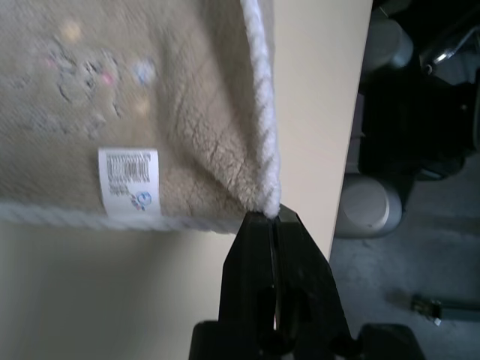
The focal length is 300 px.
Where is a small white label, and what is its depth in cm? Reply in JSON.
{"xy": [129, 183], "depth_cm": 15.5}
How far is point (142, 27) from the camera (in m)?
0.167
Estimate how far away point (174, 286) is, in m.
0.169
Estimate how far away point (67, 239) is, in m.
0.147
